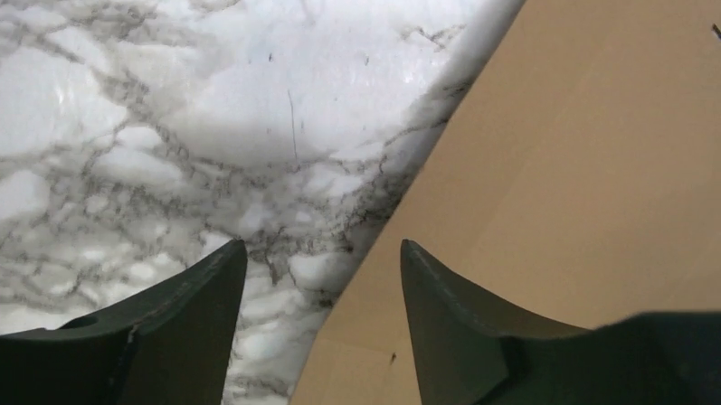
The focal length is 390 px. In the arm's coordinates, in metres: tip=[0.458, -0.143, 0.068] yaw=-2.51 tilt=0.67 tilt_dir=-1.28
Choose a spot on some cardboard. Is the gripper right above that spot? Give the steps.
Cardboard: pixel (562, 202)
Where the gripper would land: (299, 212)
Offset right in the picture: about 0.157 m
Offset up in the picture: about -0.005 m (measured parallel to the ground, though from here the point appears above the landing spot)
Picture right, in the arm's axes = (cos(yaw), sin(yaw)) = (cos(-2.51), sin(-2.51)) = (-0.807, -0.590)
Picture up, in the arm's axes = (-sin(yaw), cos(yaw)) = (0.590, -0.807)
Move = offset right * picture right + offset up * picture up = 0.157 * (-0.807, -0.590) + (-0.005) * (0.590, -0.807) = (-0.130, -0.089) m
Goal = tip + move = (0.458, -0.143) + (-0.130, -0.089) = (0.328, -0.232) m
Length of the move = sqrt((-0.130)^2 + (-0.089)^2) = 0.158 m
Lined up (within 0.02 m)? 0.158 >= 0.02, so no
